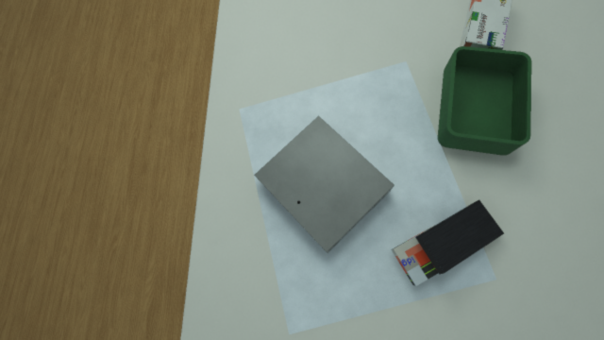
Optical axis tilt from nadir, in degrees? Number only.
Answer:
17
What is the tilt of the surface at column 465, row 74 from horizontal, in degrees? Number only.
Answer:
0
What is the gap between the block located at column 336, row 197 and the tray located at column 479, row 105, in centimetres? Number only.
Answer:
9.1
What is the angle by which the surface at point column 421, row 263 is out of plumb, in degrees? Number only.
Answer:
90
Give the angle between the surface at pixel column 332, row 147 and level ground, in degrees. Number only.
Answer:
0
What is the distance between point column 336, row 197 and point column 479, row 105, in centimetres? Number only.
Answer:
23.3
